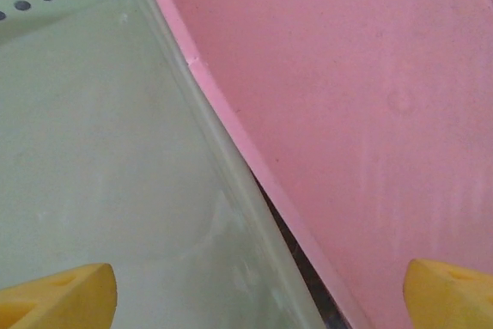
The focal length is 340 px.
- Would a person facing the camera need to reach to their right to get the green basket @ (82,161)?
= yes
- Where should a robot be, right or left of the green basket @ (82,161), to pull it away from the side edge of the picture it's nearest?
= right
